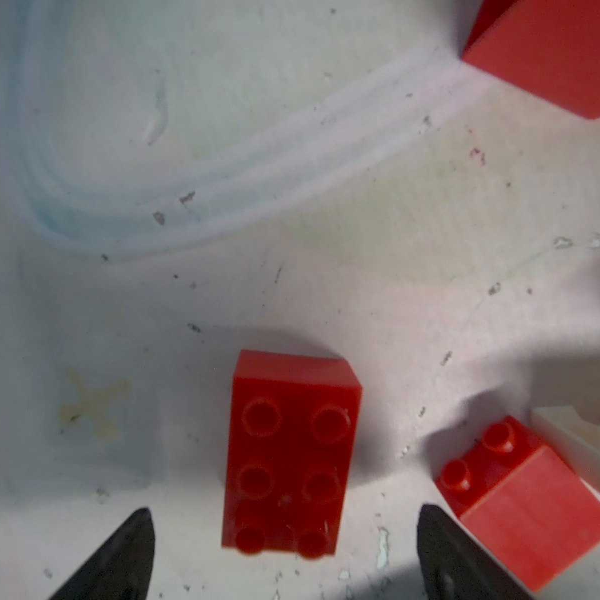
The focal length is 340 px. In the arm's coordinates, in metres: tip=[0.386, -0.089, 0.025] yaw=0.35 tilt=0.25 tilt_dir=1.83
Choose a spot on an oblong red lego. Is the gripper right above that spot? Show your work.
Oblong red lego: pixel (293, 446)
Where the gripper would land: (281, 523)
Error right in the picture ≈ 0.004 m
Error up in the picture ≈ 0.024 m
Picture right, in the arm's axes = (cos(yaw), sin(yaw)) = (cos(0.35), sin(0.35)) = (0.939, 0.343)
Picture up, in the arm's axes = (-sin(yaw), cos(yaw)) = (-0.343, 0.939)
Move = error right × picture right + error up × picture up = 0.004 × (0.939, 0.343) + 0.024 × (-0.343, 0.939) = (-0.004, 0.024) m
Target = tip + move = (0.386, -0.089) + (-0.004, 0.024) = (0.382, -0.065) m
Distance to move = √((-0.004)² + 0.024²) = 0.024 m
Lined up (within 0.02 m)? 0.024 ≥ 0.02, so no
